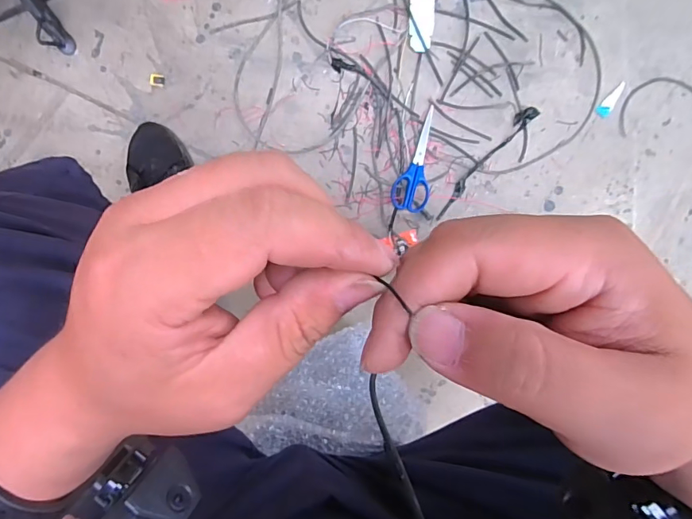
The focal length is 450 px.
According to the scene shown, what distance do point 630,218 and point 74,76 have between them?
928 millimetres

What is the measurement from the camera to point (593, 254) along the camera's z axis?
0.13m

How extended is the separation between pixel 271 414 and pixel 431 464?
0.745 ft

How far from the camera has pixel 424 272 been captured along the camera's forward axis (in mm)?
129

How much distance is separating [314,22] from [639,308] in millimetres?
715

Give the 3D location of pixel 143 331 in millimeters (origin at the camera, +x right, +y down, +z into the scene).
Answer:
(-53, 19, 112)

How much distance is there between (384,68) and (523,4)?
0.760ft

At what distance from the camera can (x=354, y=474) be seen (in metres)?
0.41

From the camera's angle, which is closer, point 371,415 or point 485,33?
point 371,415

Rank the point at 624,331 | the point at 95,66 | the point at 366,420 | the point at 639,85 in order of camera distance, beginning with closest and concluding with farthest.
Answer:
the point at 624,331, the point at 366,420, the point at 95,66, the point at 639,85

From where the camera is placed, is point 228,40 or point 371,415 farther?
point 228,40

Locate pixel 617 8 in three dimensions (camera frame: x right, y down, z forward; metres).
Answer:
(0.411, -0.385, 0.750)

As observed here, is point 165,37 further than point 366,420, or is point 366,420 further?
point 165,37

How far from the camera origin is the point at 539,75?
2.466 ft

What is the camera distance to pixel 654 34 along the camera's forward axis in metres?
0.76

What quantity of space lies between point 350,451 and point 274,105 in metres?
0.53

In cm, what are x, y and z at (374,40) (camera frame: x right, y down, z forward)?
(4.0, -34.1, 72.3)

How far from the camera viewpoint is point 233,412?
13.2 centimetres

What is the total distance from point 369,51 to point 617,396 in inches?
27.84

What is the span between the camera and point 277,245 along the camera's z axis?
112mm

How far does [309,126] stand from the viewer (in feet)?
2.40

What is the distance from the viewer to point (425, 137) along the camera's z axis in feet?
2.42

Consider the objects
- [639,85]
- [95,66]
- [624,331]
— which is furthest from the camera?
[639,85]
